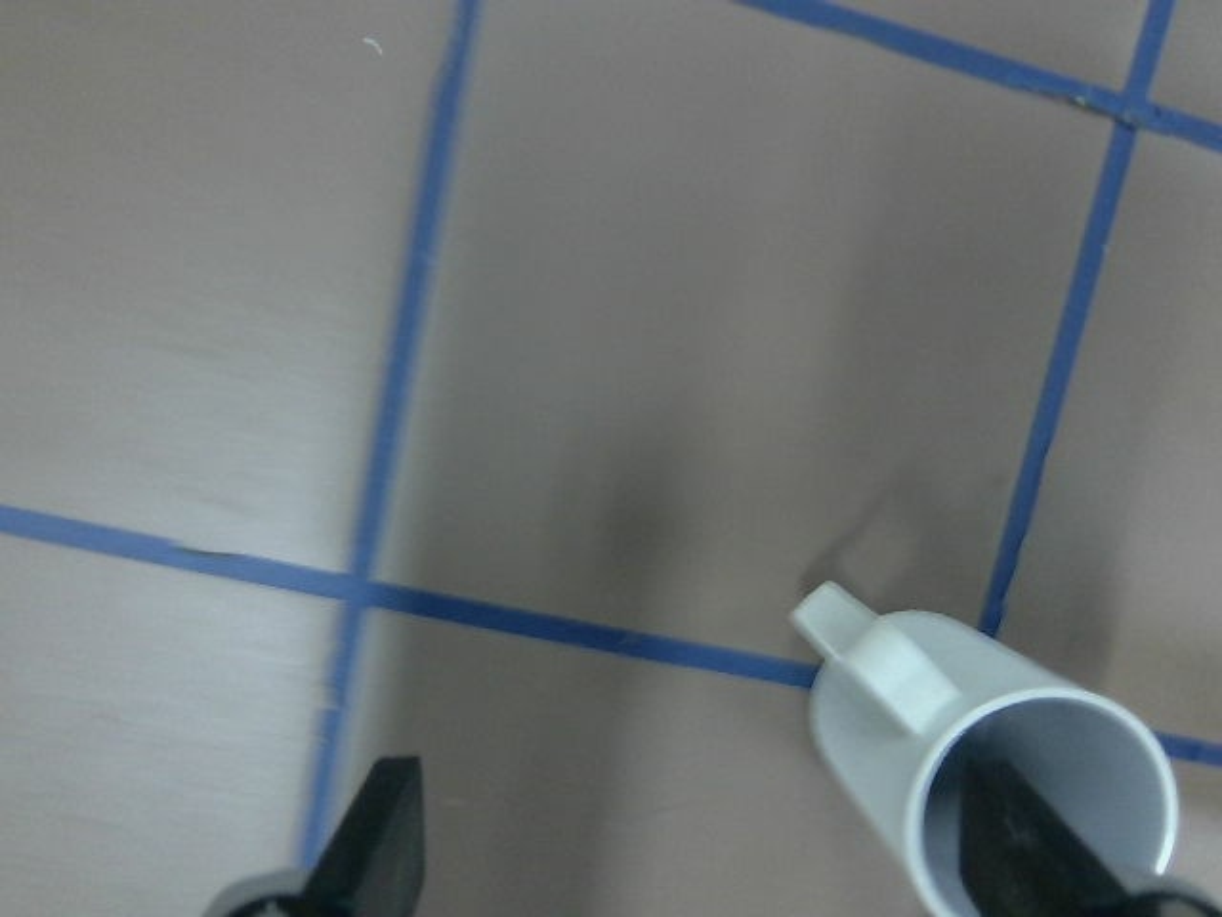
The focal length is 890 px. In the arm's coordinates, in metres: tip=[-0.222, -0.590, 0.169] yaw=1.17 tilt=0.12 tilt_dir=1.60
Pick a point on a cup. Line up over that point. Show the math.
Cup: pixel (913, 692)
Spot straight below the gripper: (601, 588)
Offset right in the image ≈ 0.084 m
Offset up in the image ≈ -0.018 m
Image right, in the arm's axes = (cos(yaw), sin(yaw)) = (cos(1.17), sin(1.17)) = (0.390, 0.921)
Image up, in the arm's axes = (-sin(yaw), cos(yaw)) = (-0.921, 0.390)
Move = offset right × image right + offset up × image up = 0.084 × (0.390, 0.921) + (-0.018) × (-0.921, 0.390) = (0.049, 0.070) m
New position = tip + move = (-0.222, -0.590) + (0.049, 0.070) = (-0.173, -0.520) m
Length of the move = √(0.049² + 0.070²) = 0.085 m
Already lined up (within 0.02 m)? 0.085 ≥ 0.02, so no
